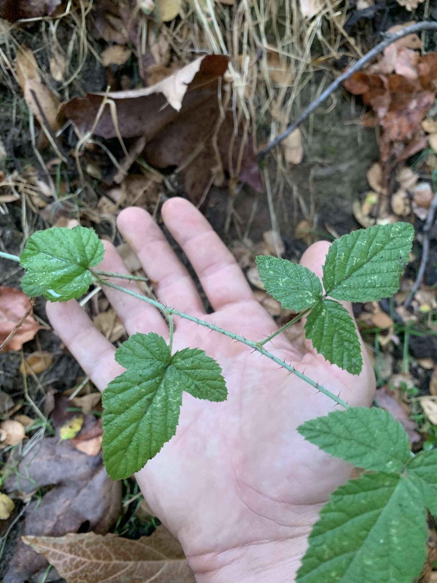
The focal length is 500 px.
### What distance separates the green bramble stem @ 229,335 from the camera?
11.8 inches

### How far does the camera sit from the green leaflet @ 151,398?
11.4 inches

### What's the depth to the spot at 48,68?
16.5 inches

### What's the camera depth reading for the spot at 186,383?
11.3 inches

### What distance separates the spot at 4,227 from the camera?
16.6 inches

